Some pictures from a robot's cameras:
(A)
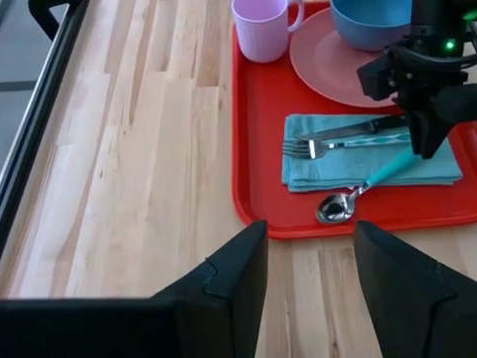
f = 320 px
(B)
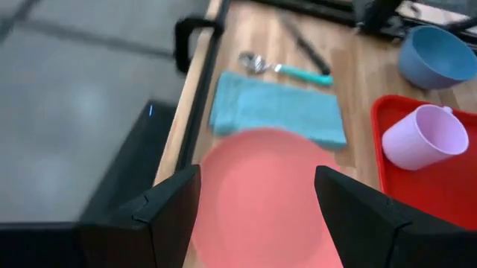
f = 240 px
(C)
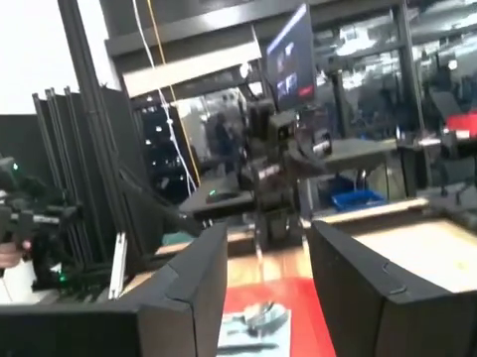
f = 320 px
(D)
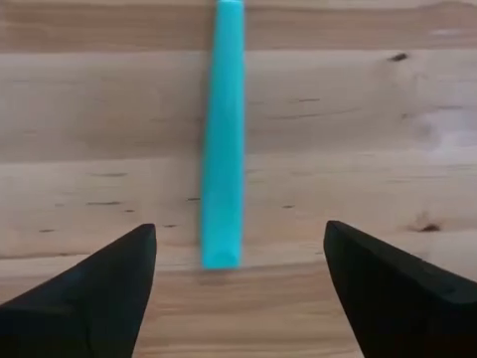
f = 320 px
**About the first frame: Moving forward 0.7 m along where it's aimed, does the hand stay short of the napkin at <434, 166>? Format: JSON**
{"estimate": false}

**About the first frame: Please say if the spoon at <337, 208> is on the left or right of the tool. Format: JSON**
{"estimate": "right"}

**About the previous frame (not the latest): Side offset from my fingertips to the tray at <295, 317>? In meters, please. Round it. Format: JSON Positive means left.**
{"left_m": -0.07}

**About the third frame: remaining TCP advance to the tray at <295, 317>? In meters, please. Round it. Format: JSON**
{"estimate_m": 0.27}

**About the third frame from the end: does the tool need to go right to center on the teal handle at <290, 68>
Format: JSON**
{"estimate": true}

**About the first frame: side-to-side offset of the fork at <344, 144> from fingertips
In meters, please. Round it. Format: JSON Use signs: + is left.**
{"left_m": -0.07}

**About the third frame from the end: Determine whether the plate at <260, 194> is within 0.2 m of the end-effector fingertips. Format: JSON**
{"estimate": false}

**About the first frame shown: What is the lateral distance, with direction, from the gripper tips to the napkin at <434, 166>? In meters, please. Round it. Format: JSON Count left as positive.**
{"left_m": -0.19}

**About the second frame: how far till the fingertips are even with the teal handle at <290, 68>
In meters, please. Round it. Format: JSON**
{"estimate_m": 0.40}

